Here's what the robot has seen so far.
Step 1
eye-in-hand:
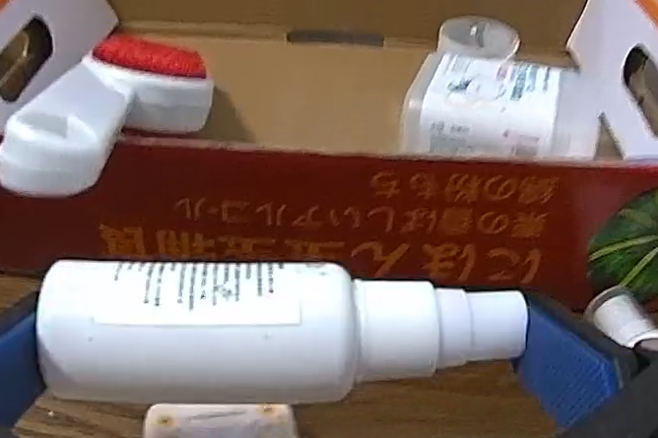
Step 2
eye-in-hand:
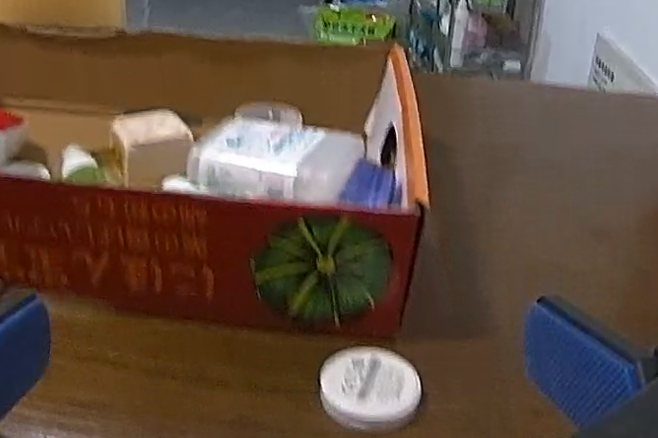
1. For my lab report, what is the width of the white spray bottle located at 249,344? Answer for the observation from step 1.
The true width of the white spray bottle located at 249,344 is 25mm.
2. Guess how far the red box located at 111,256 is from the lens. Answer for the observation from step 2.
The camera sees the red box located at 111,256 at a depth of 314mm.
